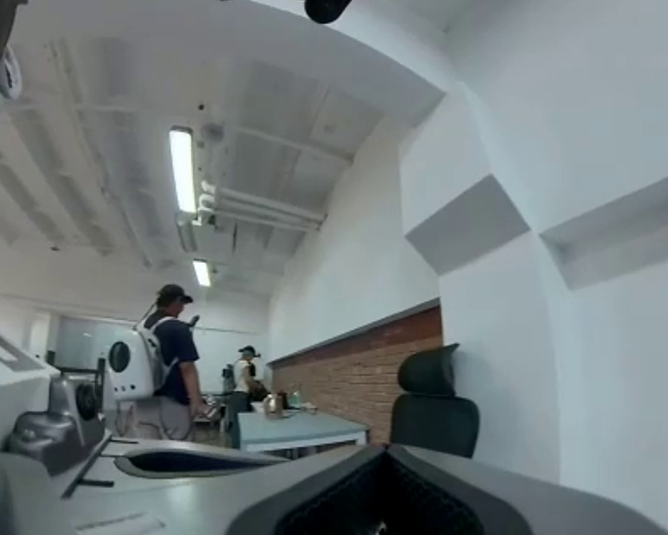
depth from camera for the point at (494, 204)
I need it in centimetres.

67.2 centimetres

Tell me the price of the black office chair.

Can't tell from the photo.

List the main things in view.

There are two people in dark caps, a white backpack-like device, a table with items on it, a black chair, a brick wall section, ceiling lights and grey equipment in the foreground.

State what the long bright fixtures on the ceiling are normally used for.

Lighting the room.

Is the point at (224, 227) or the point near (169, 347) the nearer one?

the point near (169, 347)

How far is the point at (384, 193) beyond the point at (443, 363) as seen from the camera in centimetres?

108.5 centimetres

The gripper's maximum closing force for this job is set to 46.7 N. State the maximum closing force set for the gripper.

The maximum closing force is set to 46.7 N.

